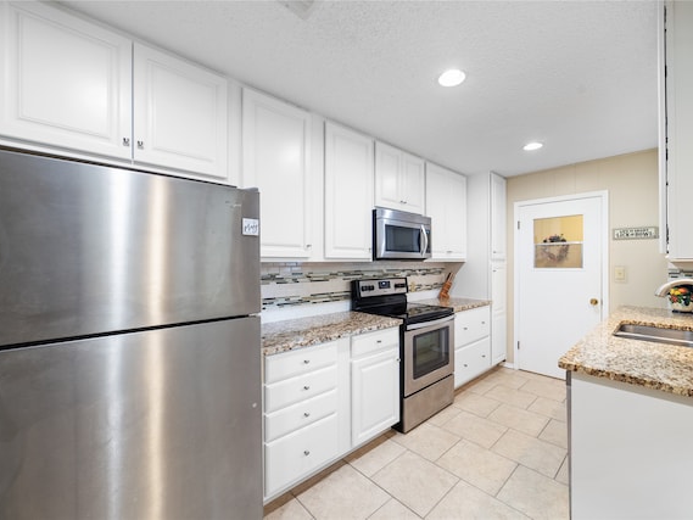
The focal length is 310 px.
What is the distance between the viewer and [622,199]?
111 inches

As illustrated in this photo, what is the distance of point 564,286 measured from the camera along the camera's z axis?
316 cm

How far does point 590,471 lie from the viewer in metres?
1.15

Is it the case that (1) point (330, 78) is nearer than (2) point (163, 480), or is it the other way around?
(2) point (163, 480)

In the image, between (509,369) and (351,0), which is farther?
(509,369)

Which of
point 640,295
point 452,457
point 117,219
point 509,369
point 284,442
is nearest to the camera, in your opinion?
point 117,219

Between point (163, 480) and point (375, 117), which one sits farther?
point (375, 117)

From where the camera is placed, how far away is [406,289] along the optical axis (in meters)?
3.08

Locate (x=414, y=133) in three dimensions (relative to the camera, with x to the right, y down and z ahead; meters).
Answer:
(0.55, -1.01, 2.43)

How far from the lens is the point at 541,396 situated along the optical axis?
284 cm

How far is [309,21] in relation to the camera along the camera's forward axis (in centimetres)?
133

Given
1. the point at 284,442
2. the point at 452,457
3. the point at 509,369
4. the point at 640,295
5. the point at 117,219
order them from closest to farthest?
the point at 117,219
the point at 284,442
the point at 452,457
the point at 640,295
the point at 509,369

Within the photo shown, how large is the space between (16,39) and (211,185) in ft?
2.65

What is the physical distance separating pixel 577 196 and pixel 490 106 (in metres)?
1.85

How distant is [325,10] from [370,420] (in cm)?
229

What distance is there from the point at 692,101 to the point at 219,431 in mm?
2187

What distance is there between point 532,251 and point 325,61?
3034 millimetres

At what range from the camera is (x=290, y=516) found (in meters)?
1.62

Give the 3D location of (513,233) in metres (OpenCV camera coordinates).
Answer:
(2.00, -0.32, 3.56)

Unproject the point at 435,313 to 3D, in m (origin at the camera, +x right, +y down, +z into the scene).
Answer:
(0.75, 0.45, 2.53)

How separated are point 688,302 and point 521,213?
65.1 inches

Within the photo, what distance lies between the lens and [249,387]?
1.40m

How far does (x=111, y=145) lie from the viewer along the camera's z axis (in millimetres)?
1365
